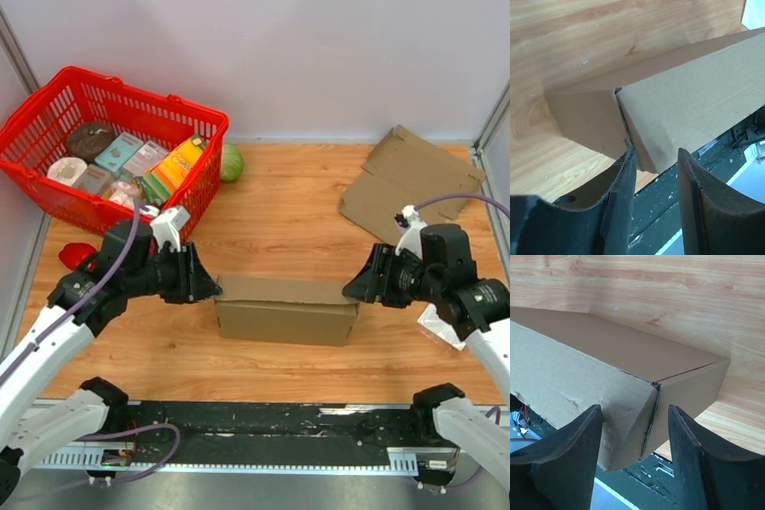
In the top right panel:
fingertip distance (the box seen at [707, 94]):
6.5 cm
